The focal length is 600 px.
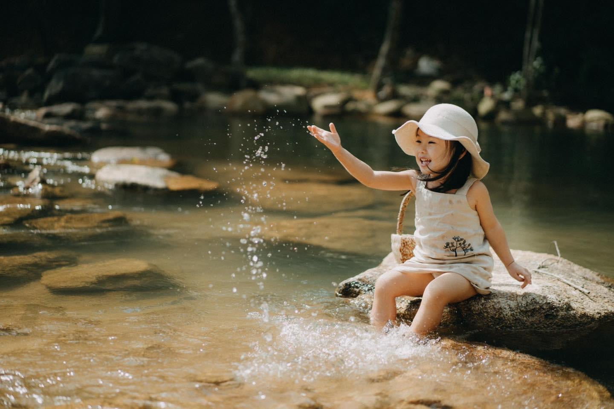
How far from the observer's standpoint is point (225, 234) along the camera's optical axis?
5230 mm

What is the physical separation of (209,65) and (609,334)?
56.2 ft

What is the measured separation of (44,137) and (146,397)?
8631 mm

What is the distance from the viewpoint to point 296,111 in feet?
51.6

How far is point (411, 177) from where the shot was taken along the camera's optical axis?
10.9 feet

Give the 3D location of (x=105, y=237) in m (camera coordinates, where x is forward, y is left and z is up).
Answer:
(5.00, 1.67, -0.27)

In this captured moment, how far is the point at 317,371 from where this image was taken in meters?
2.63

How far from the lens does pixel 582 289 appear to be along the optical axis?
3.40m

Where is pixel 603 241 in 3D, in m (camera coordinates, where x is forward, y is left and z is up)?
(5.45, -2.69, -0.33)

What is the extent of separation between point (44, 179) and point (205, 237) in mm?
2854

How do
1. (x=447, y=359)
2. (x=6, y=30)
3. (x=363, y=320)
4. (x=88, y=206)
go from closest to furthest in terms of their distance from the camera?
(x=447, y=359), (x=363, y=320), (x=88, y=206), (x=6, y=30)

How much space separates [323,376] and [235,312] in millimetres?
998

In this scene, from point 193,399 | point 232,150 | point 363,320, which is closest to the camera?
point 193,399

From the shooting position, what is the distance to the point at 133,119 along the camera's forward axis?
48.0 feet

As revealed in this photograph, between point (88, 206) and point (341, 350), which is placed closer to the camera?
point (341, 350)

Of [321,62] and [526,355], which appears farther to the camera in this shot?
[321,62]

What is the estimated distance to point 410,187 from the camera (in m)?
3.37

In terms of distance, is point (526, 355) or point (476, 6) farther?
point (476, 6)

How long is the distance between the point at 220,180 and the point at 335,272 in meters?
3.59

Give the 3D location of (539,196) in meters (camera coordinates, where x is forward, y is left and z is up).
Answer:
(7.50, -2.90, 0.10)

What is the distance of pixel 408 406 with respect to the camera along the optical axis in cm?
235

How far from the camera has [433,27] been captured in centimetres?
2572

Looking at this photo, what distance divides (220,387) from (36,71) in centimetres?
1712
